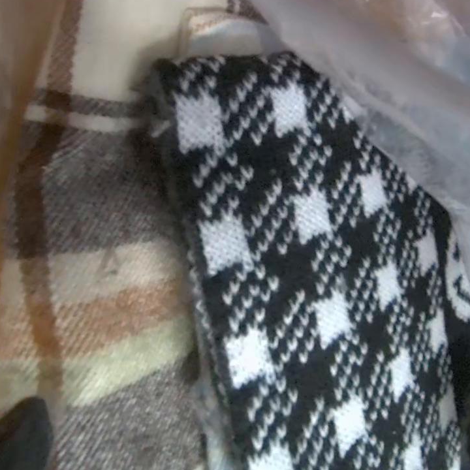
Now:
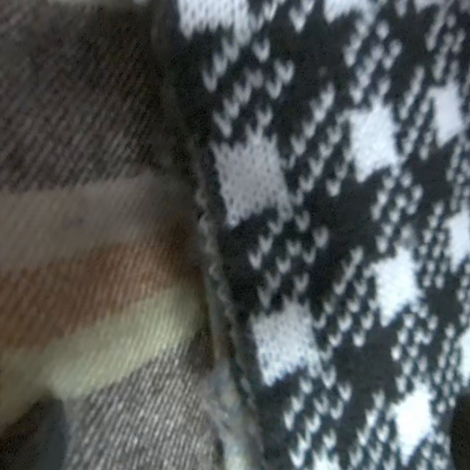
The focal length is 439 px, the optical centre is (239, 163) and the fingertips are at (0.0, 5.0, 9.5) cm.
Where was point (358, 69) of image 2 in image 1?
[300, 167]
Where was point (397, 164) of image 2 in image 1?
[331, 231]
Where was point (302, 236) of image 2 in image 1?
[260, 282]
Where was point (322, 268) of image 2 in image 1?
[274, 305]
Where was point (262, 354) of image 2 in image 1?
[232, 365]
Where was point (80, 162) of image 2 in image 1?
[114, 232]
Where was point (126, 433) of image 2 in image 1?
[137, 422]
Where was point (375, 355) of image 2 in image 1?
[317, 370]
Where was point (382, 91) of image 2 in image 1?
[318, 181]
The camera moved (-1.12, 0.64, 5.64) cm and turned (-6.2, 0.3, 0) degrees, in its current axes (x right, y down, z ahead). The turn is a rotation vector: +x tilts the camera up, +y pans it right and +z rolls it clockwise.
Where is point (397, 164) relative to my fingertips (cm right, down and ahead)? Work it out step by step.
In image 1: (331, 231)
Lens distortion: small
Without the rotation = (331, 231) rotated by (6.2, -0.3, 0) degrees = (328, 183)
Parallax in x = 328 − 397 = -69 px
Pixels from centre = 328 − 239 = 89 px
Depth = (focal length × move right − pixels from centre × move ahead) ÷ parallax = (439 × (-1.12) − 89 × 5.64) ÷ (-69) = (-491.68 − 501.96) ÷ (-69) = -993.64 ÷ (-69) = 14.4 cm
Right of the camera = (x − centre x) × depth ÷ focal length = (397 − 239) × 14.4 ÷ 439 = 5.2 cm
Down from the camera = (y − centre y) × depth ÷ focal length = (164 − 163) × 14.4 ÷ 439 = 0.0 cm
From the fingertips = (right, down, depth) − fingertips = (5.2, 0.0, 14.4) − (0.0, 5.0, 9.5) = (5.2, -5.0, 4.9) cm
Would the fingertips close on that exact spot? no
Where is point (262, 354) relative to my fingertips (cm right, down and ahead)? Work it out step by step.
In image 1: (232, 365)
Lens distortion: small, but non-square pixels can throw off triangulation
Depth by eye ≈ 10.8 cm
Right of the camera ≈ 0.6 cm
Down from the camera ≈ 4.4 cm
From the fingertips = (right, down, depth) − fingertips = (0.6, 4.4, 10.8) − (0.0, 5.0, 9.5) = (0.6, -0.6, 1.3) cm
Would the fingertips close on that exact spot? maybe
